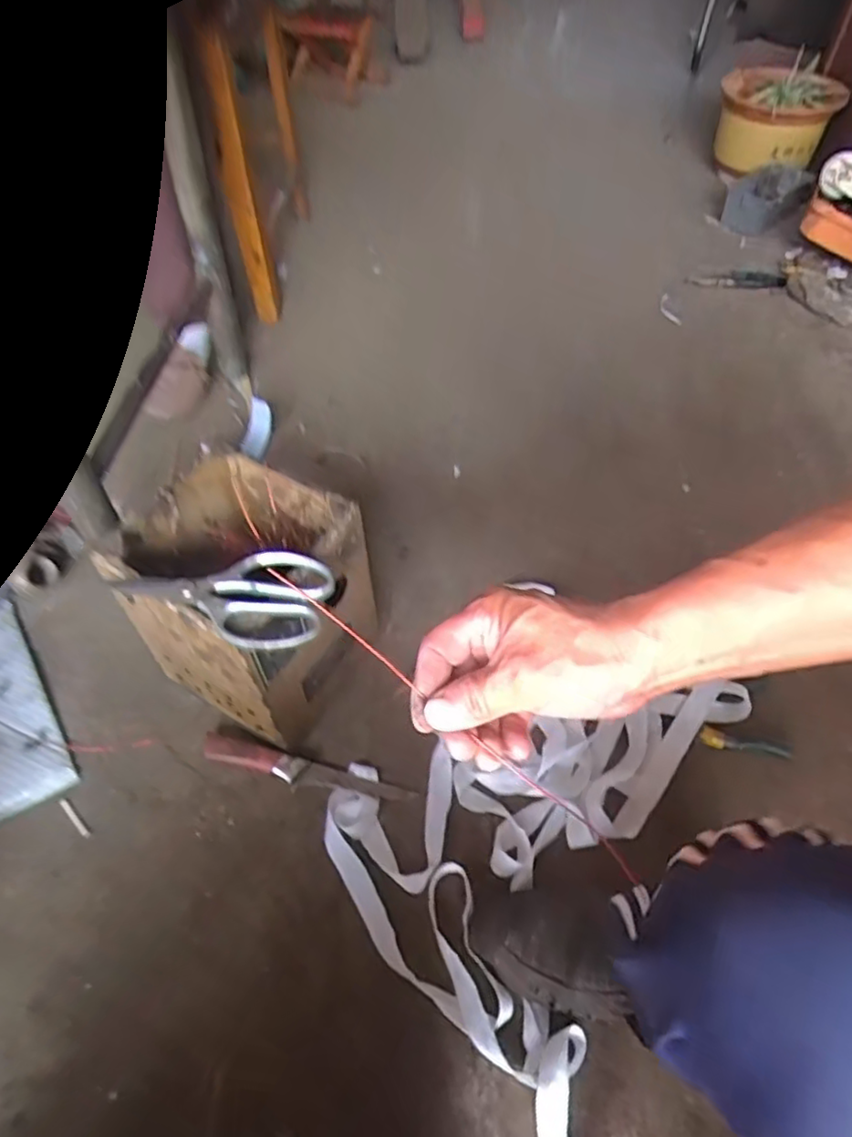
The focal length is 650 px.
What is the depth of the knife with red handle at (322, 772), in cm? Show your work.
Edges: (206, 735), (404, 801)
Physical span ≈ 23.1 cm
Span in pixels = sqrt((404 - 206)^2 + (801 - 735)^2) = 209 px
Depth = focal length * physical span / span in pixels = 650 * 23.1 / 209 = 71.8 cm
